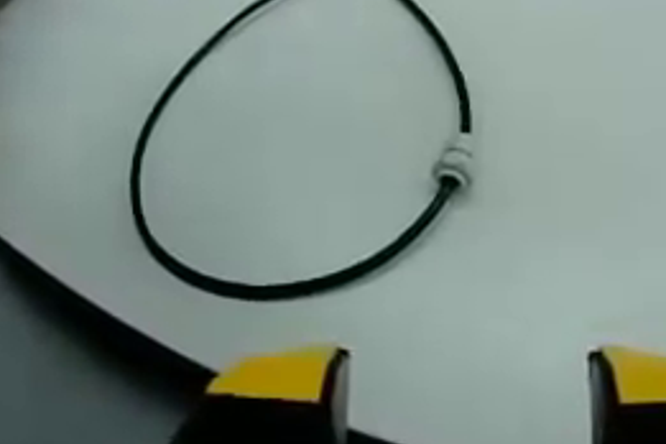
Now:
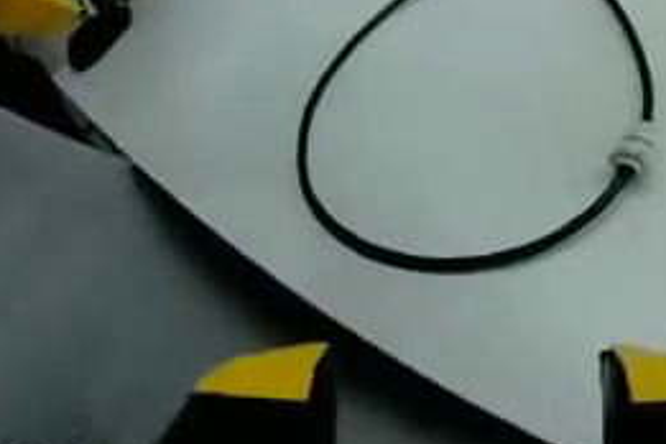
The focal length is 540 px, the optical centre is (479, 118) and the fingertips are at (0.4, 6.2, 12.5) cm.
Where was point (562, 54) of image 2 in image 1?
[382, 76]
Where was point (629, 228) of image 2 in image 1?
[458, 237]
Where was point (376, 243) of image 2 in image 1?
[215, 276]
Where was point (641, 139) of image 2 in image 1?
[461, 150]
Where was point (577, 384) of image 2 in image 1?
[430, 392]
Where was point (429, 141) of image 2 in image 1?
[257, 171]
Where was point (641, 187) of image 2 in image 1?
[466, 198]
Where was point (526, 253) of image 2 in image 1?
[360, 272]
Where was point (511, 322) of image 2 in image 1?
[355, 340]
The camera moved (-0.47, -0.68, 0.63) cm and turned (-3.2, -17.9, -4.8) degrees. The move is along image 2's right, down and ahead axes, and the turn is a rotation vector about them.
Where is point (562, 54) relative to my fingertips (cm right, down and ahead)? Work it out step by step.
Same point in image 1: (382, 76)
Lens distortion: small
With the camera's turn undone = (382, 76) rotated by (3.2, 17.9, 4.8) degrees = (557, 45)
Parallax in y = 45 − 54 = -9 px, too small to triangulate
Depth ≈ 34.9 cm
Right of the camera = (x − centre x) × depth / focal length = (562 − 479) × 34.9 / 540 = 5.4 cm
Down from the camera = (y − centre y) × depth / focal length = (54 − 118) × 34.9 / 540 = -4.1 cm
Offset = (right, down, depth) − fingertips = (5.4, -4.1, 34.9) − (0.4, 6.2, 12.5) = (5.0, -10.3, 22.4) cm
Between the fingers? no
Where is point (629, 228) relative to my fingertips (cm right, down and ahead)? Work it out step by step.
Same point in image 1: (458, 237)
Lens distortion: too large to triangulate
Depth ≈ 25.7 cm
Right of the camera ≈ 7.4 cm
Down from the camera ≈ 5.4 cm
Offset = (right, down, depth) − fingertips = (7.4, 5.4, 25.7) − (0.4, 6.2, 12.5) = (7.0, -0.8, 13.2) cm
Between the fingers? no
